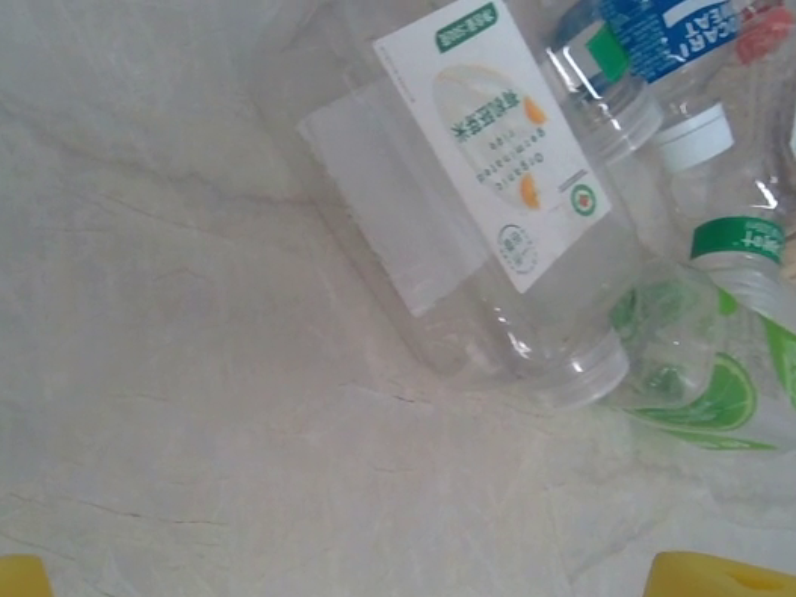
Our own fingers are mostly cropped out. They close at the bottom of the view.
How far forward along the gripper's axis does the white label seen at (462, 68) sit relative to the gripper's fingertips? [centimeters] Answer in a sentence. The along-axis distance from the fingertips to the white label seen at (462, 68) works out to 14 cm.
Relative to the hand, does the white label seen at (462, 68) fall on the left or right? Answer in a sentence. Relative to the end effector, the white label seen at (462, 68) falls on the right.
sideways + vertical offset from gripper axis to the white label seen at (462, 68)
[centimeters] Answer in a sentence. It's 4 cm right and 7 cm up in the gripper's frame.
